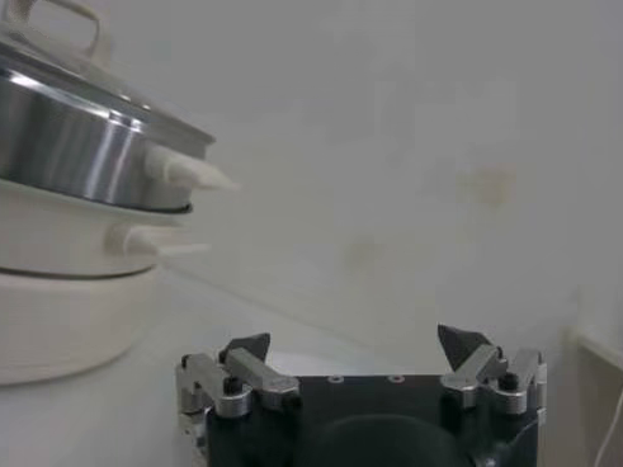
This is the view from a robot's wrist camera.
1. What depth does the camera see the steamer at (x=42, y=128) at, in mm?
266 millimetres
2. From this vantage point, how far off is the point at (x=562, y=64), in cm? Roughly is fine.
65 centimetres
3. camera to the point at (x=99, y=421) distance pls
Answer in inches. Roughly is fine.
12 inches
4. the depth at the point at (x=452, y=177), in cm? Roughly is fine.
67 centimetres
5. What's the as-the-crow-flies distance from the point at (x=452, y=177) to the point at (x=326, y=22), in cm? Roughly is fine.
32 centimetres
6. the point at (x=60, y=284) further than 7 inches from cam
Yes
